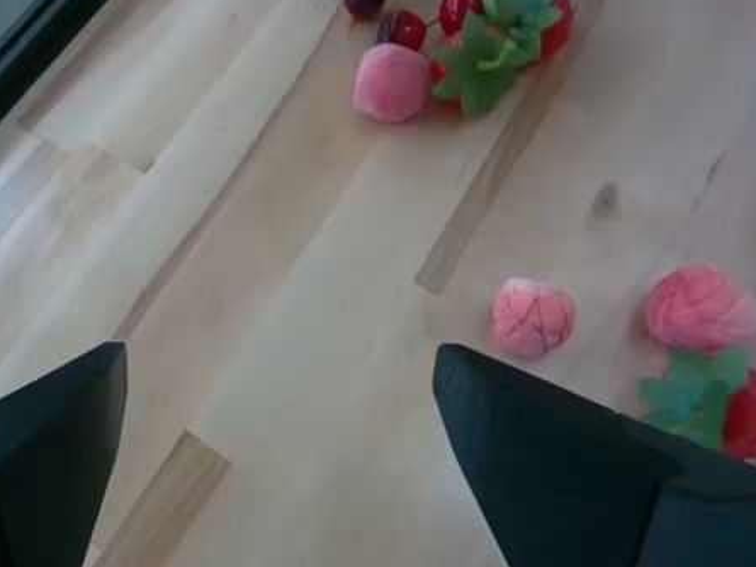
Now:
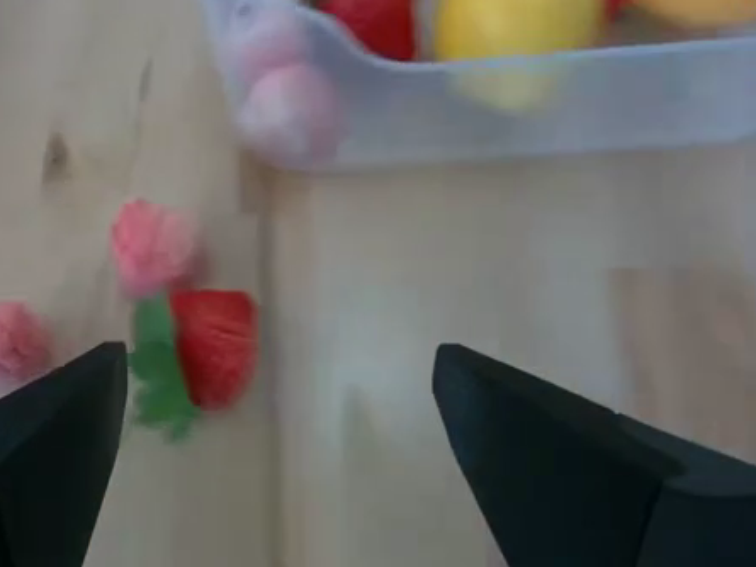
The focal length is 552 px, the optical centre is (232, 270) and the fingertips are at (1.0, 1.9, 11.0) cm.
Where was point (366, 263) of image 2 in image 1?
out of view
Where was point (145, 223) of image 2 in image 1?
[720, 290]
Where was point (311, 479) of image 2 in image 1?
out of view
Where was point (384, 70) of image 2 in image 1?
out of view
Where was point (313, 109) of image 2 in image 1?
out of view
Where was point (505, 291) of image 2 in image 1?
out of view
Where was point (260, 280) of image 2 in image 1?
out of view
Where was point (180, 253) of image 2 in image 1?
[743, 328]
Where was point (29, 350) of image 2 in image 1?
[567, 337]
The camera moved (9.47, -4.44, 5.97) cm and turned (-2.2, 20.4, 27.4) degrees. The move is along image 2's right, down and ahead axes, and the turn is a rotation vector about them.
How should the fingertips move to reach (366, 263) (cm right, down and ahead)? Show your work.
In image 1: out of view, so can't triangulate
Estimated depth ≈ 16.8 cm
Right of the camera = (x − centre x) × depth ÷ focal length = (366 − 232) × 16.8 ÷ 552 = 4.1 cm
Down from the camera = (y − centre y) × depth ÷ focal length = (263 − 270) × 16.8 ÷ 552 = -0.2 cm
From the fingertips = (right, down, depth) − fingertips = (4.1, -0.2, 16.8) − (1.0, 1.9, 11.0) = (3.1, -2.1, 5.8) cm
Is that point where the fingertips would close? no
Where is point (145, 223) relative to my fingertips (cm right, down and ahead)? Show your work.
In image 1: (720, 290)
Lens distortion: small
Without the rotation = (720, 290) rotated by (2.2, -20.4, -27.4) degrees = (413, 124)
Parallax in x = 413 − 145 = 268 px
Pixels from centre = 413 − 232 = 181 px
Depth = (focal length × move right − pixels from centre × move ahead) ÷ parallax = (552 × 9.47 − 181 × 5.97) ÷ 268 = (5227.44 − 1080.57) ÷ 268 = 4146.87 ÷ 268 = 15.5 cm
Right of the camera = (x − centre x) × depth ÷ focal length = (145 − 232) × 15.5 ÷ 552 = -2.4 cm
Down from the camera = (y − centre y) × depth ÷ focal length = (223 − 270) × 15.5 ÷ 552 = -1.3 cm
From the fingertips = (right, down, depth) − fingertips = (-2.4, -1.3, 15.5) − (1.0, 1.9, 11.0) = (-3.4, -3.2, 4.5) cm
Is that point where the fingertips would close? no
